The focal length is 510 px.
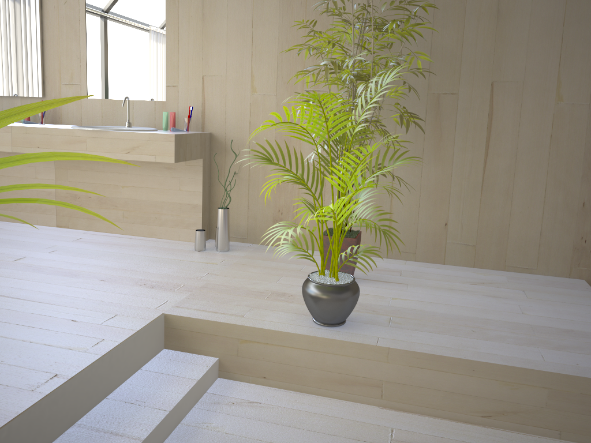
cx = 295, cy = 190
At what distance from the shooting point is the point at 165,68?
364cm

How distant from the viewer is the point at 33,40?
3863 mm

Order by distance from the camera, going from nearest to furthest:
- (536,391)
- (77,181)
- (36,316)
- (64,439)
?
(64,439), (536,391), (36,316), (77,181)

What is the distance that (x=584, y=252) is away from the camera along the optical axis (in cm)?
308

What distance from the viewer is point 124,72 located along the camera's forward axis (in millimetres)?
3729

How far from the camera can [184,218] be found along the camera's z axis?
3.60 metres

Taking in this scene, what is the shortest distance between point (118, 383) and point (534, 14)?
9.57ft

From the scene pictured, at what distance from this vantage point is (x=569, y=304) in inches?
105

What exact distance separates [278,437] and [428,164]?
1.96 metres

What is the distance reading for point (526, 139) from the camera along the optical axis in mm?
3082

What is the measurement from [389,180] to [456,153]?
1.47 feet

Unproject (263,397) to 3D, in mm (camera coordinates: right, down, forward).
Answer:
(-135, 870, 2147)

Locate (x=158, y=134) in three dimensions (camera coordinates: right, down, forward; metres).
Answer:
(-0.84, -0.34, 3.13)

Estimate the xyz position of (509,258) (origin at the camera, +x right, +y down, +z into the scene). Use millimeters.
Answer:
(1337, 421, 3194)

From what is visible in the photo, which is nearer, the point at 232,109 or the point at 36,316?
the point at 36,316

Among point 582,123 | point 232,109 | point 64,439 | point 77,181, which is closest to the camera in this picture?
point 64,439

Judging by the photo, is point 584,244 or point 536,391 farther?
point 584,244

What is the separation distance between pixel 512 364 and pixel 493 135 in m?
1.58

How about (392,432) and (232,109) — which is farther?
(232,109)

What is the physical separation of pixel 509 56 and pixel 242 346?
226 centimetres

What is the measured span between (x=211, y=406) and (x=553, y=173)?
235 cm

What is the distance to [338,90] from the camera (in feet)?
9.95

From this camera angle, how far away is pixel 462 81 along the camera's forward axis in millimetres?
3132
